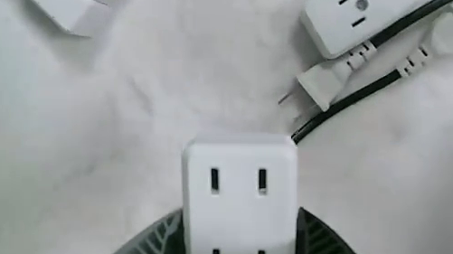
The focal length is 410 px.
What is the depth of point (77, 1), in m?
0.191
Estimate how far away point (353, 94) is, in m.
0.210
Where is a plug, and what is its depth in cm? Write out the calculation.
Location: (239, 186)
Endpoints: (185, 231), (295, 231)
Apparent size = 295 - 185 = 110 px
True size ≈ 2.9 cm
Distance = focal length · true size / apparent size = 410 · 2.9 / 110 = 10.8 cm
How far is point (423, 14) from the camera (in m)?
0.195
